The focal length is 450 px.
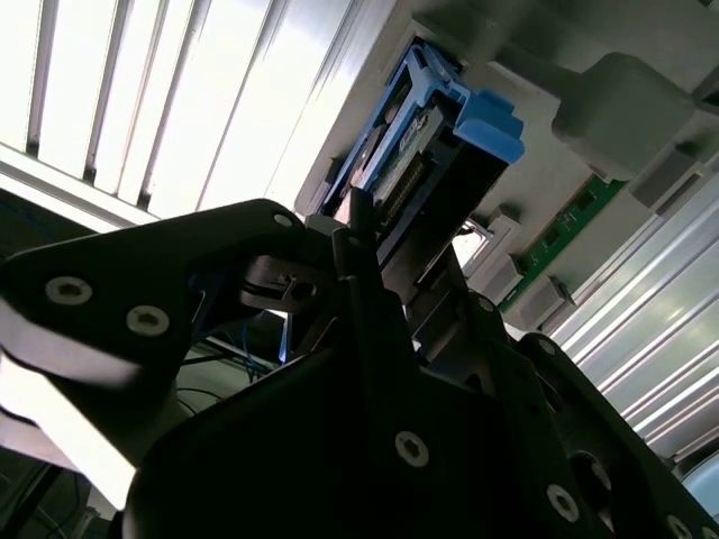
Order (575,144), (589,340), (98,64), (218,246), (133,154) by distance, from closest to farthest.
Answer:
1. (218,246)
2. (575,144)
3. (98,64)
4. (133,154)
5. (589,340)

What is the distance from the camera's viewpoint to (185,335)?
0.07 meters

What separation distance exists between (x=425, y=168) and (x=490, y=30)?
0.16 metres

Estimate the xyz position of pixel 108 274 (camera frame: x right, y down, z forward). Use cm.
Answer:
(-4.1, 0.1, 7.3)

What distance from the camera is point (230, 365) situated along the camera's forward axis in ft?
4.47

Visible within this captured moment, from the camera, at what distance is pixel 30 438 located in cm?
7.5

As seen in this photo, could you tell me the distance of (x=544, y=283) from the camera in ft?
1.04

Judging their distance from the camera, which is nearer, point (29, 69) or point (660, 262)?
point (29, 69)

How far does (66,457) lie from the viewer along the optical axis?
0.07 meters

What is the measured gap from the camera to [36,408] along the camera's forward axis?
6.8 centimetres

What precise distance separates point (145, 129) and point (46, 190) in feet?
0.32

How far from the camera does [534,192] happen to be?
0.933 feet

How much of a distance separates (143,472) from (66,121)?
12.36 inches

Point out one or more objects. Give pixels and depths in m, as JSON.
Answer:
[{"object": "disk", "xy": [433, 157], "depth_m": 0.130}]

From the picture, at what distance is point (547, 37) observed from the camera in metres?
0.24

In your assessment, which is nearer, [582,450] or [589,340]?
[582,450]

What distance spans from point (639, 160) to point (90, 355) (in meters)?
0.15

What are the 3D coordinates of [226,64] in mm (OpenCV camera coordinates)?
(-79, -121, 265)
